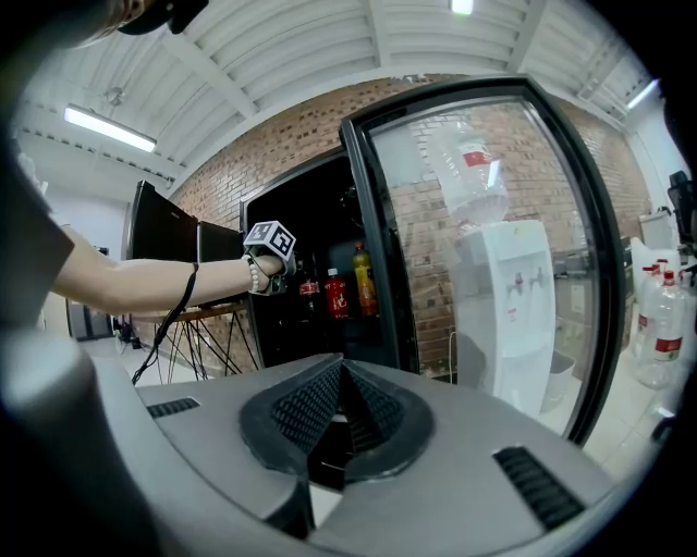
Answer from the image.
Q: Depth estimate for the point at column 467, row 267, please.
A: 22.6 cm.
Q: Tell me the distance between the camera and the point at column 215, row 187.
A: 128.8 cm.
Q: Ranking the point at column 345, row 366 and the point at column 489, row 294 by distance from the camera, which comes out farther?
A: The point at column 489, row 294.
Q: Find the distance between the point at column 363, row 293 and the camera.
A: 51.3 cm.
